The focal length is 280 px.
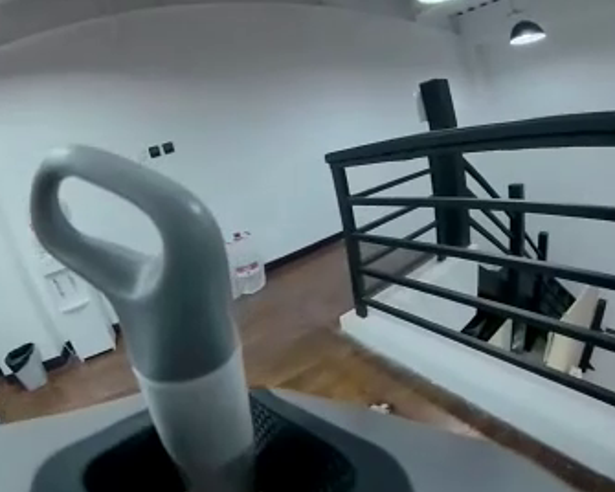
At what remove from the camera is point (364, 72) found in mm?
3223

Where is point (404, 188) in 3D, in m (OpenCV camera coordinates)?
(1.333, -0.771, 3.807)

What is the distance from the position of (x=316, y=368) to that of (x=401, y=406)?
1.523 ft

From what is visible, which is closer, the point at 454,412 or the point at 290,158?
the point at 454,412

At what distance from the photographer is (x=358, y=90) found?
319.4cm

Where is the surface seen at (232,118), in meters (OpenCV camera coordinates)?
(-0.645, -1.184, 2.347)

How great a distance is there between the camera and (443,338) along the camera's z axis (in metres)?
1.296

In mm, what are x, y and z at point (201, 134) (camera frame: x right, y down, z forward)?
(-893, -991, 2201)

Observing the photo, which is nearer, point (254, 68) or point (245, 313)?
point (245, 313)

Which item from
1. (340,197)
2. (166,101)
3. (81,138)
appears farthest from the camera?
(166,101)

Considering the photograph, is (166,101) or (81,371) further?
(166,101)

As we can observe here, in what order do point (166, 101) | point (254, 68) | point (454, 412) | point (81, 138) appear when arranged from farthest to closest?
1. point (254, 68)
2. point (166, 101)
3. point (81, 138)
4. point (454, 412)

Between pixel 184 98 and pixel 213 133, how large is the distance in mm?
404

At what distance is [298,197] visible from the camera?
289.3 cm

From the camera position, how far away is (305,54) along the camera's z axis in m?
2.695

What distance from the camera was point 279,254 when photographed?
287.1cm

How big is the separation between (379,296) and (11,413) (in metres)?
2.621

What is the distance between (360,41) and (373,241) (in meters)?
3.127

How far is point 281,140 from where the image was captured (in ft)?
8.798

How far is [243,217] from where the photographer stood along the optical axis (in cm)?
256.6

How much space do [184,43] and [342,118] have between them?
6.095 feet

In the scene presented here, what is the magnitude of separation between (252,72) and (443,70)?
370.9 cm

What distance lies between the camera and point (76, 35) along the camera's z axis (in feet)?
4.573
